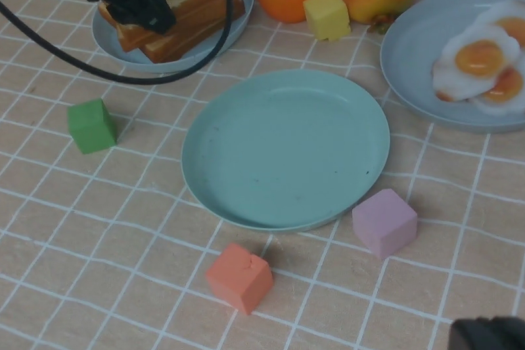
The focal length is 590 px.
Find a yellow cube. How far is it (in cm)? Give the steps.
Pixel: (327, 16)
Endpoints: (309, 26), (346, 7)
Span in the image = sqrt((346 - 309)^2 + (26 - 7)^2) = 42 px
Real span ≈ 4.1 cm
Depth = focal length * real span / span in the image = 590 * 4.1 / 42 = 57.6 cm
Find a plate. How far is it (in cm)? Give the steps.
Pixel: (286, 144)
Endpoints: (182, 150), (388, 150)
Span in the image = 388 - 182 = 206 px
Real span ≈ 18.6 cm
Depth = focal length * real span / span in the image = 590 * 18.6 / 206 = 53.3 cm
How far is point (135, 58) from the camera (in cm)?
65.9
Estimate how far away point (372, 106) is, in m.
0.537
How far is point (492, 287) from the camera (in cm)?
43.7
